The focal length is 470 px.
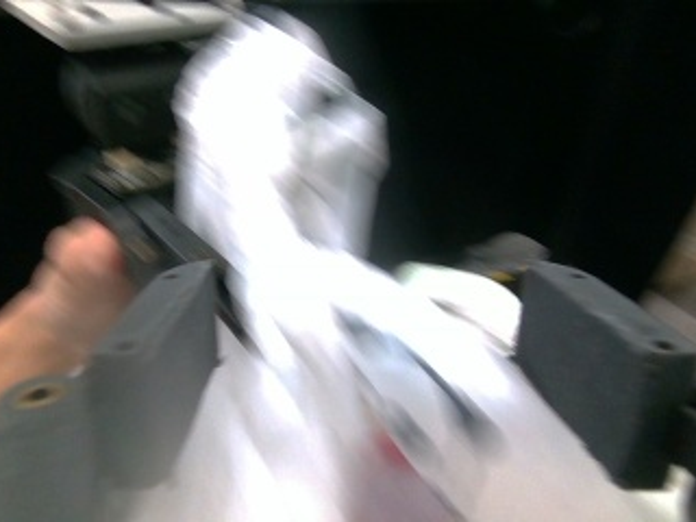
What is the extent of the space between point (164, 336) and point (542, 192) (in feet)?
5.71

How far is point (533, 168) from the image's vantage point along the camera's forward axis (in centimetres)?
164.3

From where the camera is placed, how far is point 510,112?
1.48 m

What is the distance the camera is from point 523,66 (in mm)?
1429

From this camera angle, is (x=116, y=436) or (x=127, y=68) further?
(x=127, y=68)

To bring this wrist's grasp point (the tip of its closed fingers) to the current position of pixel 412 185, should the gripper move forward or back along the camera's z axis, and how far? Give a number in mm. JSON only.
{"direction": "forward", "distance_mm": 1345}

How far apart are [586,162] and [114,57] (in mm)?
1544

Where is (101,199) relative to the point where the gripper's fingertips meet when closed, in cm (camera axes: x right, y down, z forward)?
(-9.0, -2.8, 4.8)

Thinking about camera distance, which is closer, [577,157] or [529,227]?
[577,157]

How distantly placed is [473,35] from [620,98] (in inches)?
17.40

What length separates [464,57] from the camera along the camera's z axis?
4.353 feet

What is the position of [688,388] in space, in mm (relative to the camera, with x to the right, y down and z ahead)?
(49, 18, 70)

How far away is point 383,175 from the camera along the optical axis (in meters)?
1.39

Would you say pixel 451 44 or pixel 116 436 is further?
pixel 451 44

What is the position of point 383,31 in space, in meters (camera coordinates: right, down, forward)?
(0.089, -0.577, 1.189)

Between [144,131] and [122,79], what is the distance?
0.02 metres

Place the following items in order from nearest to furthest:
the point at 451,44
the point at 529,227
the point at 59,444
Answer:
the point at 59,444, the point at 451,44, the point at 529,227

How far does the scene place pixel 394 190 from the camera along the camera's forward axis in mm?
1434

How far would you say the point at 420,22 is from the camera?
122.1 cm

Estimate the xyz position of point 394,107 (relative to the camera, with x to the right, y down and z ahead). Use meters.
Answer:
(0.127, -0.420, 1.302)

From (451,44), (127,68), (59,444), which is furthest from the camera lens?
(451,44)

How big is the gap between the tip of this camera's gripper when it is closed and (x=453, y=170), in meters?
1.45

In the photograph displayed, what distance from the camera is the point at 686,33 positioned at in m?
1.17

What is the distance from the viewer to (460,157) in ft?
4.86

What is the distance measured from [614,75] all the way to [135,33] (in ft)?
4.87

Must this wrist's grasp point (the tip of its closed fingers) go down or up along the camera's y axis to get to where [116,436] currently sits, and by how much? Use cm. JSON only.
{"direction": "down", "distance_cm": 1.9}

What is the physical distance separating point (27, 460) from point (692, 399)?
8.8cm
